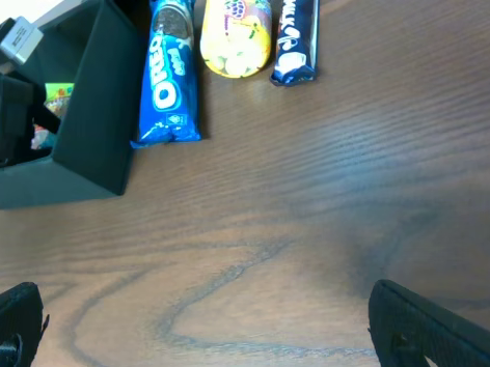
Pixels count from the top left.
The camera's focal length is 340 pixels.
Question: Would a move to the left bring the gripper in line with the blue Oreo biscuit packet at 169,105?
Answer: yep

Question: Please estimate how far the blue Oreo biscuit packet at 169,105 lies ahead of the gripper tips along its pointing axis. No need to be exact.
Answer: Measured along the approach axis, the fingertips are short of the blue Oreo biscuit packet at 169,105 by 210 millimeters.

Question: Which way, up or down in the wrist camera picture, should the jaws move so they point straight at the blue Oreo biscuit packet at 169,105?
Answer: In the camera picture, the jaws need to travel toward the blue Oreo biscuit packet at 169,105 by going up.

